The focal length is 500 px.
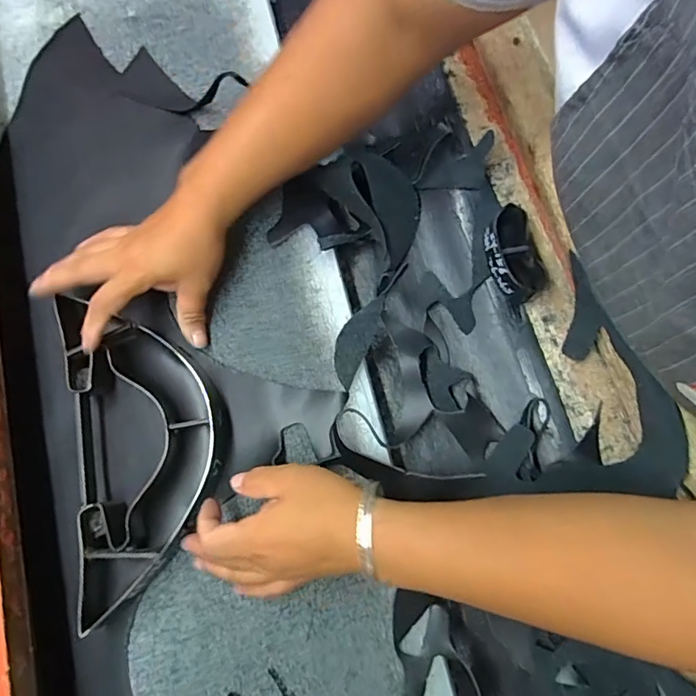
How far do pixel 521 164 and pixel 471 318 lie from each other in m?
0.152

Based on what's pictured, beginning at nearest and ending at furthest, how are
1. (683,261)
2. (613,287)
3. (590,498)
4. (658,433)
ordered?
1. (683,261)
2. (613,287)
3. (590,498)
4. (658,433)

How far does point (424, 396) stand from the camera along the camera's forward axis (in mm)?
418

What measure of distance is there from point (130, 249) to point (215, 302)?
0.084 metres

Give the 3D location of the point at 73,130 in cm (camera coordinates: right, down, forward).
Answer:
(-27.8, -22.1, 50.4)

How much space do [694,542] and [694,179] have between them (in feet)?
0.610

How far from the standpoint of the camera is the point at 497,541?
299mm

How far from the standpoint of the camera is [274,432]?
41.3cm

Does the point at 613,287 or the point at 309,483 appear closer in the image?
the point at 613,287

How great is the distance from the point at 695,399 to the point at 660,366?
2.2cm

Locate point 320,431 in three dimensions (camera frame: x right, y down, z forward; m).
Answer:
(-0.023, 0.069, 0.408)

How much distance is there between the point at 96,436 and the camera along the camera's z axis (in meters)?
0.426

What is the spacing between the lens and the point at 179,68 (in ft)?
1.655

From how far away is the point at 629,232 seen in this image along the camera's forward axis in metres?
0.253

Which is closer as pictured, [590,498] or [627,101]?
[627,101]

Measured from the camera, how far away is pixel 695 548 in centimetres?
25.8

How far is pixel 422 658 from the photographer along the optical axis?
363 mm

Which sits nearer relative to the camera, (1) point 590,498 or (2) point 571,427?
(1) point 590,498

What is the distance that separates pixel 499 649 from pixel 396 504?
0.549ft

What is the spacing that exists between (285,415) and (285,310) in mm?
93

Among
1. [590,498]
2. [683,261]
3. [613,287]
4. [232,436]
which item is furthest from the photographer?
[232,436]

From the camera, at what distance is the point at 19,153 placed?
50.7 centimetres

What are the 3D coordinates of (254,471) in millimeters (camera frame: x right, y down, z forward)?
(-69, 92, 367)
